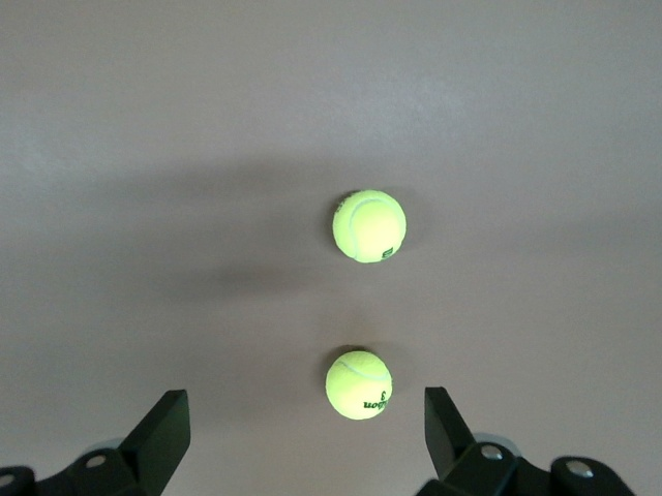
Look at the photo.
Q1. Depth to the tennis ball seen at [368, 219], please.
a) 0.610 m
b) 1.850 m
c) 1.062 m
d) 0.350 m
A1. d

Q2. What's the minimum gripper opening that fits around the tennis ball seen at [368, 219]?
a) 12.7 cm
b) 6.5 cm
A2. b

